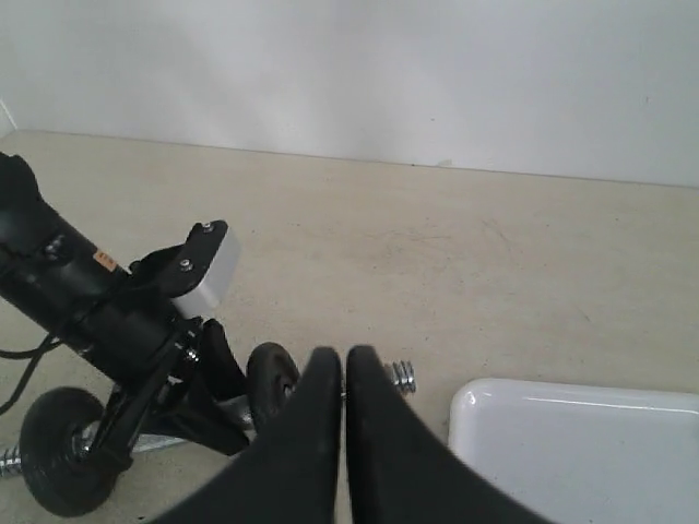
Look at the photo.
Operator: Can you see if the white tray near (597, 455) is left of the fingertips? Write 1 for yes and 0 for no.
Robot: 0
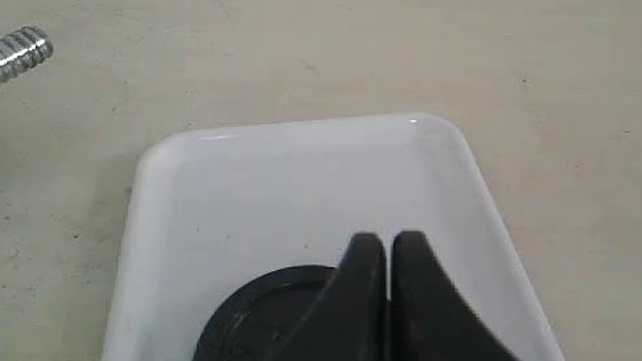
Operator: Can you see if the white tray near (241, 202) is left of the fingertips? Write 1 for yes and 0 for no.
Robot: 1
